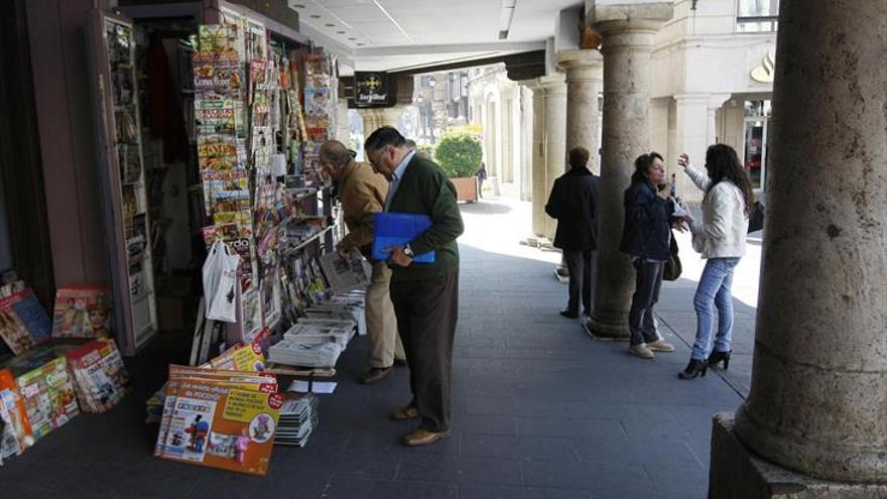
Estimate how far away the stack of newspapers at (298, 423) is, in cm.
432.8
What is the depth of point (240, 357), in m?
4.62
